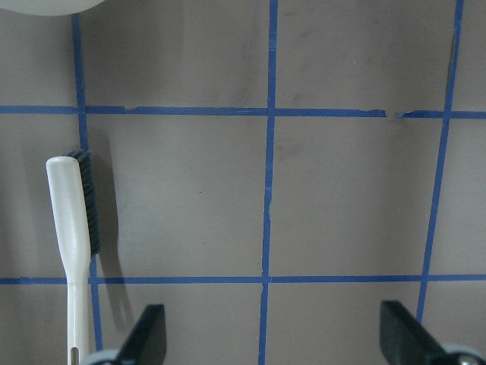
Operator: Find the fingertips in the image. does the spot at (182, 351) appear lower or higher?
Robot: lower
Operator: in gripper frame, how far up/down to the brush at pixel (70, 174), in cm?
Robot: up by 4.4 cm
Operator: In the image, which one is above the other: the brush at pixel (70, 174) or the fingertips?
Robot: the brush at pixel (70, 174)
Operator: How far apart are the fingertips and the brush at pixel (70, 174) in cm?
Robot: 34.0 cm
